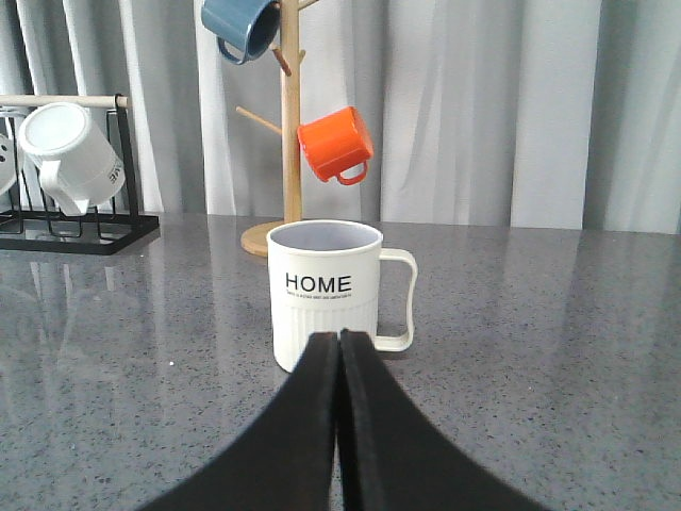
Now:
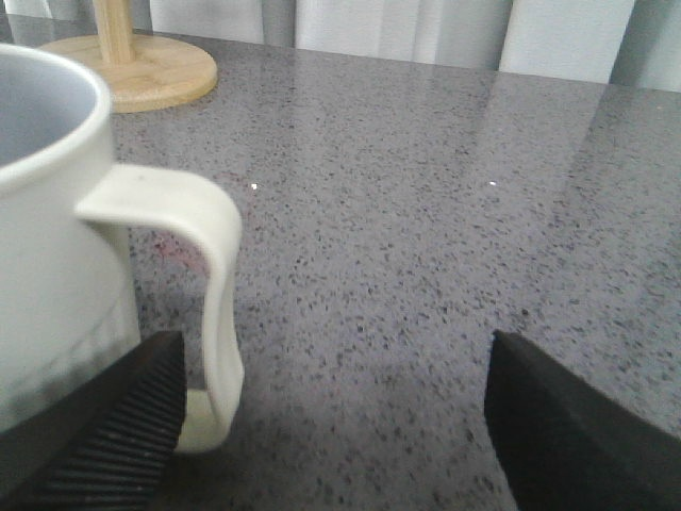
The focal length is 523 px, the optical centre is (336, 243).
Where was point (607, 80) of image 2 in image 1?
[580, 227]
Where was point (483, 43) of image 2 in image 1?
[498, 211]
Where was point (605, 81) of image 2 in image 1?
[580, 227]
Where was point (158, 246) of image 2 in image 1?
hidden
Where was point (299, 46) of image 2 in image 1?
[384, 220]
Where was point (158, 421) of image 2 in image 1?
on the gripper
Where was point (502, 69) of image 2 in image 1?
[512, 225]
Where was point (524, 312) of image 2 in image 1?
[527, 325]
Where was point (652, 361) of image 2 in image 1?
[587, 338]
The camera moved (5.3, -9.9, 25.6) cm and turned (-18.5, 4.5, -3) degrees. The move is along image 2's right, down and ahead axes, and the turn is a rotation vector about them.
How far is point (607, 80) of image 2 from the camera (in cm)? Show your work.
Match in image 1: (580, 227)
Lens distortion: small
With the camera's turn undone = (580, 227) rotated by (18.5, -4.5, 3) degrees = (549, 66)
Parallax in x = 549 - 607 = -58 px
Pixels from centre = 549 - 336 = 213 px
Depth = (focal length × move right - pixels from centre × move ahead) / parallax = (523 × 5.3 - 213 × 25.6) / (-58) = (2771.9 - 5452.8) / (-58) = -2680.9 / (-58) = 46.2 cm
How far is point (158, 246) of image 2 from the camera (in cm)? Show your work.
Match in image 1: hidden, so can't triangulate
Depth ≈ 22.7 cm
